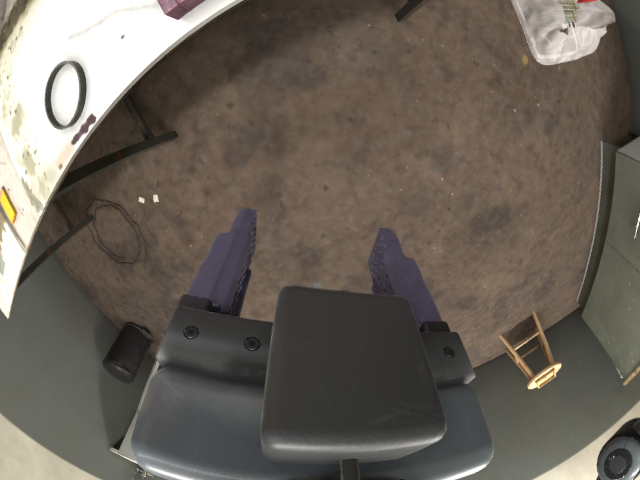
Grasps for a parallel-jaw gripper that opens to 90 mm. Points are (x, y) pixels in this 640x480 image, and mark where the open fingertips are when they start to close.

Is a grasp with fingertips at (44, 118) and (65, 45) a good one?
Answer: No

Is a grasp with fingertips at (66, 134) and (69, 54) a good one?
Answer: Yes

